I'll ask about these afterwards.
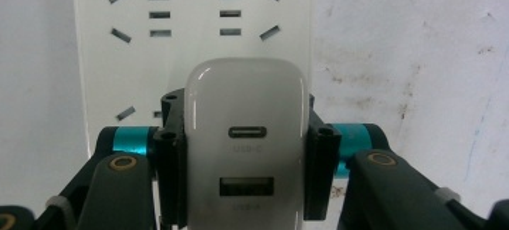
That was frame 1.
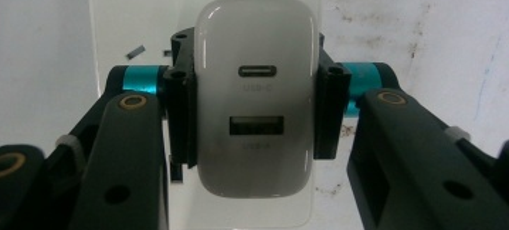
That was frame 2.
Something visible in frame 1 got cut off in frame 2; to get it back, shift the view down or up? Up.
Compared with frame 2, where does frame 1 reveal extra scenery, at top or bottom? Top.
